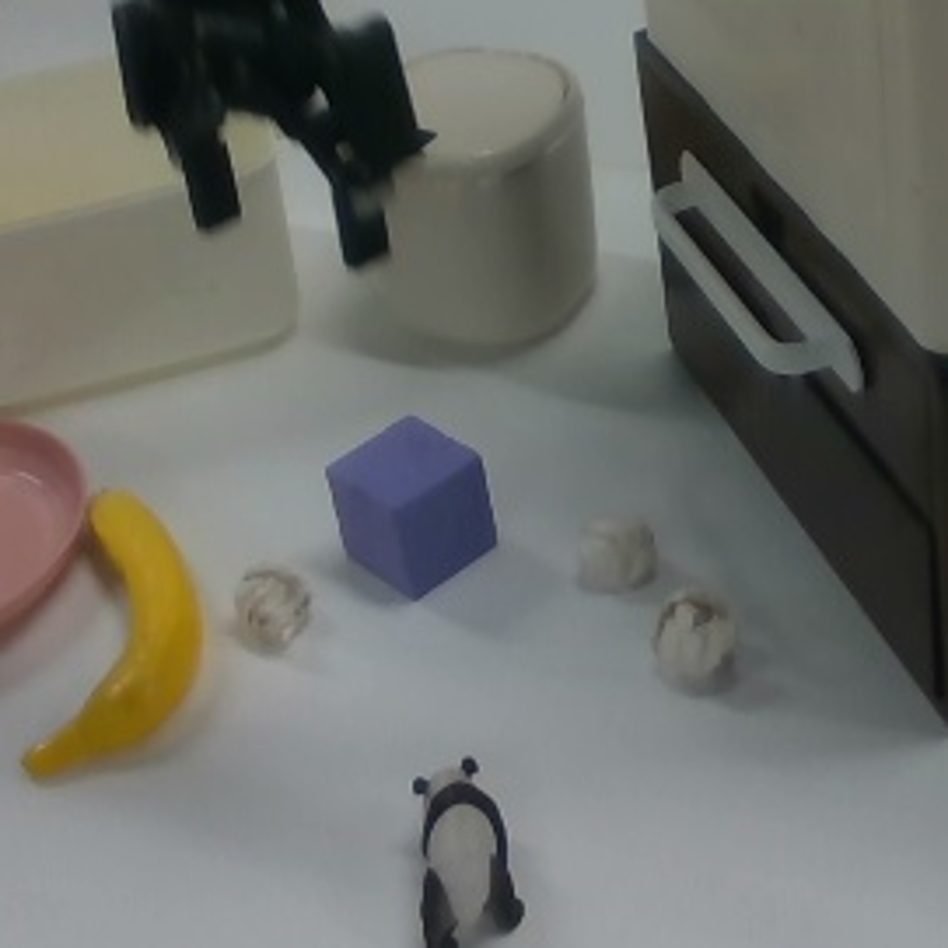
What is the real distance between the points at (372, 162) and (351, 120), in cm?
1.8
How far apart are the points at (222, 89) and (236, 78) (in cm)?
1.2
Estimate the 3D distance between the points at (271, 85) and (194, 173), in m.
0.088
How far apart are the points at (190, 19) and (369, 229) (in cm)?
11.3
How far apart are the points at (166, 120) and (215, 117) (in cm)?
2.1
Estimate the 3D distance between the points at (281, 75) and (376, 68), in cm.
4.3
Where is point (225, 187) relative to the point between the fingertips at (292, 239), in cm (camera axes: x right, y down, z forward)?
-3.2, -2.3, 2.4
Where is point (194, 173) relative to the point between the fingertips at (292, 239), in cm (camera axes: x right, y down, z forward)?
-4.3, -2.9, 0.9
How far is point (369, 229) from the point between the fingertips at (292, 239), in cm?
5.9
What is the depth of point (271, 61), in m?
0.839
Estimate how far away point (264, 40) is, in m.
0.837
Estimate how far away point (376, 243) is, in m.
0.855
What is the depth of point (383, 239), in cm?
85.8
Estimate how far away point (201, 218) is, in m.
0.915
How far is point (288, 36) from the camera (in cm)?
82.7
